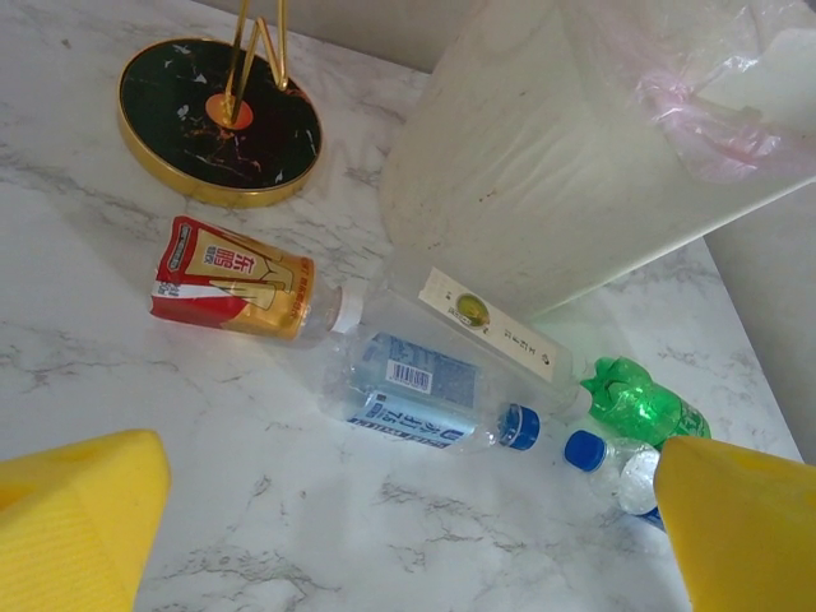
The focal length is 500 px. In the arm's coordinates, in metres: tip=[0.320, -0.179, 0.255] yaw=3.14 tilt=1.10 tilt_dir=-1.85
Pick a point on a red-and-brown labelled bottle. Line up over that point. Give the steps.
Red-and-brown labelled bottle: pixel (236, 282)
Spot straight below the gripper: (210, 537)
Gap right in the image ≈ -0.019 m (as if seen from straight overhead; perspective puts the point's pixel right of the landing spot)
Gap up in the image ≈ 0.135 m
Image right, in the arm's axes = (cos(yaw), sin(yaw)) = (cos(3.14), sin(3.14)) = (-1.000, 0.002)
Image up, in the arm's axes = (-sin(yaw), cos(yaw)) = (-0.002, -1.000)
Move = gap right × image right + gap up × image up = -0.019 × (-1.000, 0.002) + 0.135 × (-0.002, -1.000) = (0.019, -0.135) m
Goal = tip + move = (0.320, -0.179) + (0.019, -0.135) = (0.339, -0.314) m
Distance to move = √(0.019² + (-0.135)²) = 0.136 m
Lined up to begin with (within 0.02 m)? 0.136 ≥ 0.02, so no
